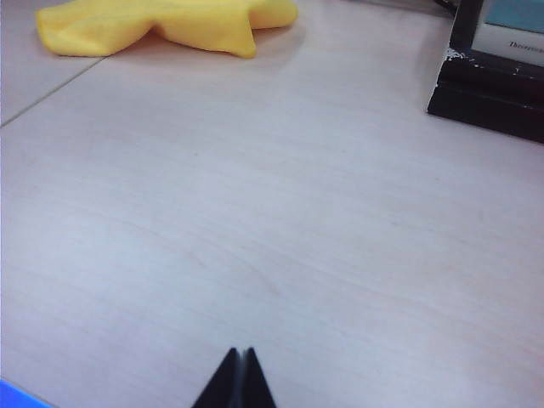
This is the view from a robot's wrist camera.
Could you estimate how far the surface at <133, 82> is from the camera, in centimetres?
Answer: 37.3 cm
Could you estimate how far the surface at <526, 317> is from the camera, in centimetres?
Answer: 22.1 cm
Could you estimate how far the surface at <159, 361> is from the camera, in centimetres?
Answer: 19.8 cm
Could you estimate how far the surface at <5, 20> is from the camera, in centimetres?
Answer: 45.6 cm
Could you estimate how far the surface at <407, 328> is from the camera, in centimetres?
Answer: 21.5 cm
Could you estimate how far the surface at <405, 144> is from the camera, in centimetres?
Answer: 32.4 cm
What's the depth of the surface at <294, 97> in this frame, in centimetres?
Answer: 36.6 cm
